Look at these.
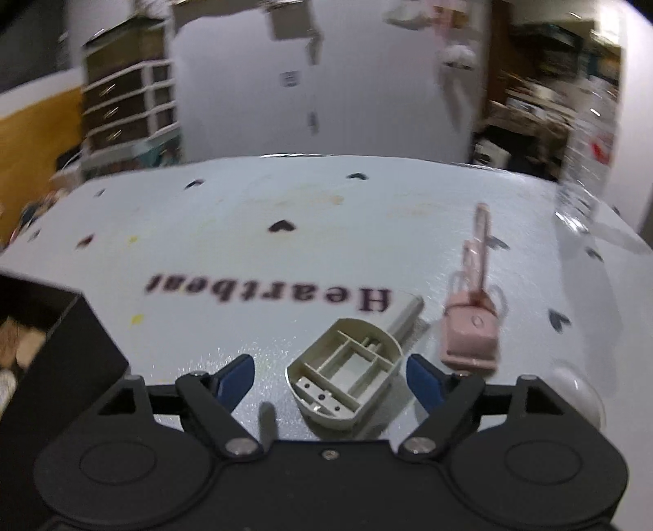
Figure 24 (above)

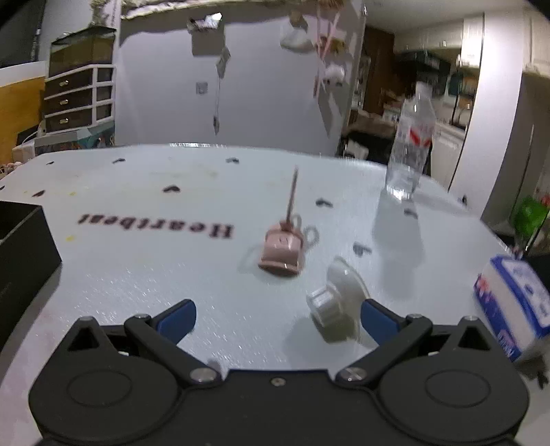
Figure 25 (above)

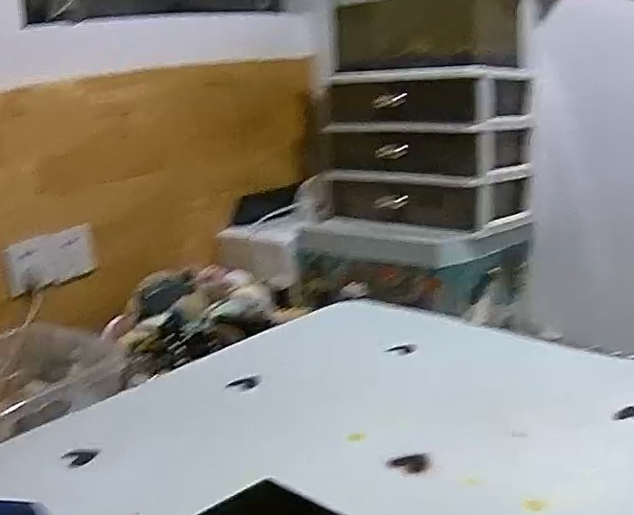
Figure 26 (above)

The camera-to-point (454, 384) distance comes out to 24.3 in.
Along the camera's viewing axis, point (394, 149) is 48.7 in out.
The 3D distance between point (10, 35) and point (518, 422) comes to 40.9 in.
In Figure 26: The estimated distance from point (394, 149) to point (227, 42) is 18.3 in.
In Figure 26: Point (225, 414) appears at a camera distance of 23.6 in.
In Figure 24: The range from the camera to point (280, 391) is 6.7 in.
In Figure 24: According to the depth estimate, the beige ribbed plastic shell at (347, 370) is 5.9 in from the camera.
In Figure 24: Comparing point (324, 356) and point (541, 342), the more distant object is point (541, 342).
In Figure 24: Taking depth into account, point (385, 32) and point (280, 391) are 41.9 in apart.
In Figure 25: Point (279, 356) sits 6.5 in from the camera.
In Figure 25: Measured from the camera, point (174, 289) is 8.0 in away.
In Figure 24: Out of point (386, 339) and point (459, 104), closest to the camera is point (386, 339).
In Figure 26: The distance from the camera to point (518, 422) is 21.3 in.
